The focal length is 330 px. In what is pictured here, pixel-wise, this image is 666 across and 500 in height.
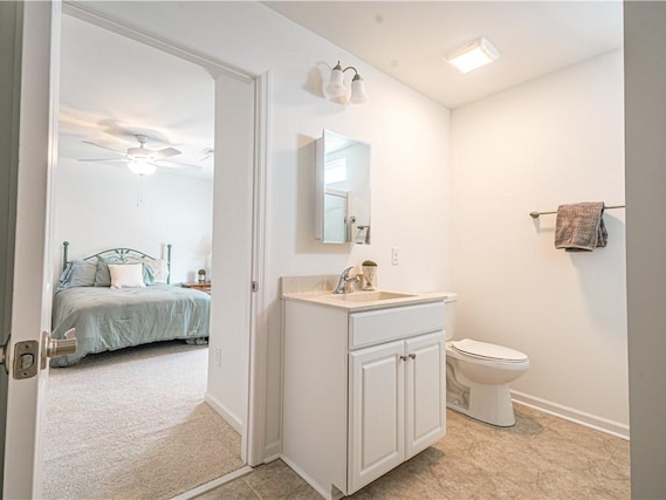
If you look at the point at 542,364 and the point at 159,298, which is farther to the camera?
the point at 159,298

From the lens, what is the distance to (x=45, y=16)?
1.90ft

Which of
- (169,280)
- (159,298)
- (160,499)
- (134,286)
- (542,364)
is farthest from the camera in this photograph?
(169,280)

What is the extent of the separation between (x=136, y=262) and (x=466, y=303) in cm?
475

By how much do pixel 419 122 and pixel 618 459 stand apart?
8.01ft

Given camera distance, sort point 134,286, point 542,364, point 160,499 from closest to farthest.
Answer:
point 160,499 → point 542,364 → point 134,286

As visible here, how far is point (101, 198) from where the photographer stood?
16.1ft

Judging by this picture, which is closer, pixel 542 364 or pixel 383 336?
pixel 383 336

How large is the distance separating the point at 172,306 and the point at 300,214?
2547mm

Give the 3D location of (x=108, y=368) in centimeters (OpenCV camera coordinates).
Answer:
(-210, 110, 303)

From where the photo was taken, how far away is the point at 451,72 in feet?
7.71

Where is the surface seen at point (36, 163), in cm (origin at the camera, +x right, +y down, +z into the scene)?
(-50, -15, 55)

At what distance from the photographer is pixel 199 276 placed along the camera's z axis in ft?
19.2

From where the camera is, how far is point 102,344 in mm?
3169

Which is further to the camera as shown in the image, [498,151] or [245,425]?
[498,151]

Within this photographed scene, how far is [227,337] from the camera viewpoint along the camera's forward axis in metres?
2.15

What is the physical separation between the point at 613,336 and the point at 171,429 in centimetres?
278

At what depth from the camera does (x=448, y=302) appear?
2.51 meters

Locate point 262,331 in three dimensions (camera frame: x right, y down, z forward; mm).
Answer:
(-368, 427, 1710)

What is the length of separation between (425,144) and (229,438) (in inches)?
98.4

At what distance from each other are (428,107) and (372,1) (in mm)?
1164

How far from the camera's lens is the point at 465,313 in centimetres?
280

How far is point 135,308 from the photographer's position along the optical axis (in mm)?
3435
